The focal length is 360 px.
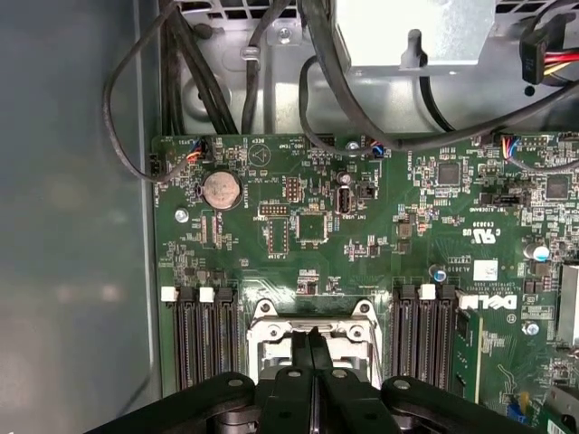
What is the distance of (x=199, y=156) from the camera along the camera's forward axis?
0.604 feet

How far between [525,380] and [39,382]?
24.0 centimetres

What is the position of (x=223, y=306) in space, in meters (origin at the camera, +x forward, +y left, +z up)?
(0.193, 0.035, -0.044)

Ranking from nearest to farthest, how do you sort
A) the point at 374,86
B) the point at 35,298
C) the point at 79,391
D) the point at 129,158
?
the point at 35,298 < the point at 79,391 < the point at 129,158 < the point at 374,86

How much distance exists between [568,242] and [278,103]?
0.592 feet

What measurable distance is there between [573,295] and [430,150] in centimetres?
10.9

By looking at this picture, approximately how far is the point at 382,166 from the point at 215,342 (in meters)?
0.138

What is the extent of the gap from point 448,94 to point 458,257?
0.093 m

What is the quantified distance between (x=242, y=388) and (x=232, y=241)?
0.108 metres

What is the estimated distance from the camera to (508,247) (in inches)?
7.77

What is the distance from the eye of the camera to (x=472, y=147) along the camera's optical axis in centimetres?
19.3

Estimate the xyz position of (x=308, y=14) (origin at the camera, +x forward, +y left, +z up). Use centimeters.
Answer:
(12.0, -0.7, 7.0)

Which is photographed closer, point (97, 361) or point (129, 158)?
point (97, 361)

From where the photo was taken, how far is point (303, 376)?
11.2 cm

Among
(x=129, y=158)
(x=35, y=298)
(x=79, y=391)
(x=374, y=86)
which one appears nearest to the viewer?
(x=35, y=298)

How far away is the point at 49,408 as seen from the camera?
123mm

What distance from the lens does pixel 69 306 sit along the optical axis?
0.441 feet

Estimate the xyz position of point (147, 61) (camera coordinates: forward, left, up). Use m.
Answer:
(0.194, 0.076, 0.089)

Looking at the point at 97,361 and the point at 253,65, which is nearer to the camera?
the point at 97,361

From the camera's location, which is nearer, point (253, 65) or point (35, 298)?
point (35, 298)

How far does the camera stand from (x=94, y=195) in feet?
0.494

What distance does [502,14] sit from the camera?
191 millimetres

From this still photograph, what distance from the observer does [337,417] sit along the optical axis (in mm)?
92
